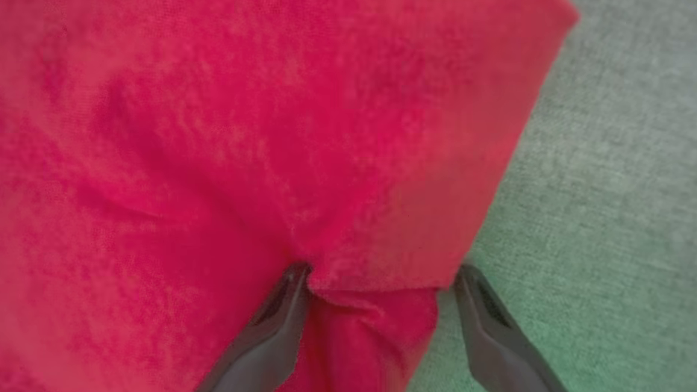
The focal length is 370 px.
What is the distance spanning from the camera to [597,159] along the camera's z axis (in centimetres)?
8.5

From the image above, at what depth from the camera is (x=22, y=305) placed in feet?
0.36

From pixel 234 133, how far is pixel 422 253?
54 mm

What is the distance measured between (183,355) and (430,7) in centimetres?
10.6

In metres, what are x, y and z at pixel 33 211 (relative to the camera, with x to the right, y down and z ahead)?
(-0.088, 0.004, 0.107)

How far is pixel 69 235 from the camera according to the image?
0.341 feet

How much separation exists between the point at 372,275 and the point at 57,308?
90 mm

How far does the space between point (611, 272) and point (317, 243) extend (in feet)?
0.24

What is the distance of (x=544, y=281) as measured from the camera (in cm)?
8.8

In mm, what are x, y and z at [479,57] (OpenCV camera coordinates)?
(29, -31, 81)

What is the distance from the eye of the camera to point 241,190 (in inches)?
3.63

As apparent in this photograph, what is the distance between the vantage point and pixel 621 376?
8.6 centimetres

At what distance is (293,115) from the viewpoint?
91mm

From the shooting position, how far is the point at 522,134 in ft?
0.28

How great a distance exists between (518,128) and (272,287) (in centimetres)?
7.2

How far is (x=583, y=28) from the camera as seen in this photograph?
0.08 metres

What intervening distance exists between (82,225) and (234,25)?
0.07 metres

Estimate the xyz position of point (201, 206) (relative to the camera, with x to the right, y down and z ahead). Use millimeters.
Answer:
(-38, 3, 98)
